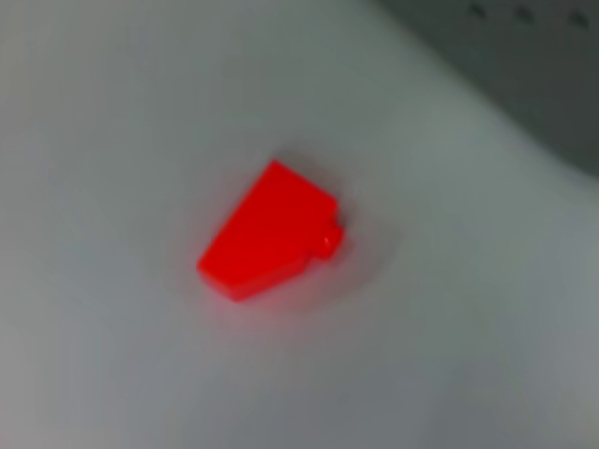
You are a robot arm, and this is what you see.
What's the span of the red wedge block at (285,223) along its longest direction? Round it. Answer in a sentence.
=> I'd guess 3 centimetres.
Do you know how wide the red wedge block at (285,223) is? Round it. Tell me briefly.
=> Looks like 2 centimetres.
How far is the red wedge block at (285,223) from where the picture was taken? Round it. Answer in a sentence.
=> It's 21 centimetres away.
